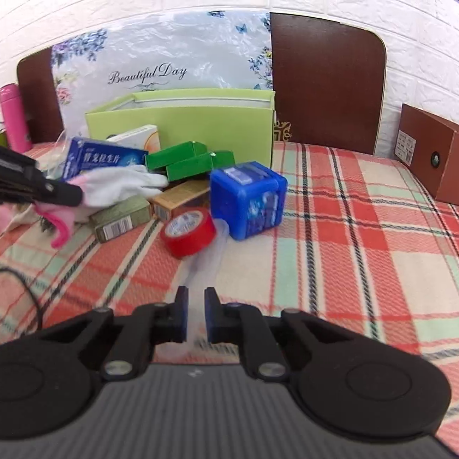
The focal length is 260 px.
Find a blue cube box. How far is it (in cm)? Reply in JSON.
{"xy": [247, 200], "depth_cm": 21.8}
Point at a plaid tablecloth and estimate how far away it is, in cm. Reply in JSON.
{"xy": [353, 254], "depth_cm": 21.5}
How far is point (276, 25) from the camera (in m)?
0.329
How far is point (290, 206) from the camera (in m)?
0.283
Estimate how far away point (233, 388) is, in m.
0.050
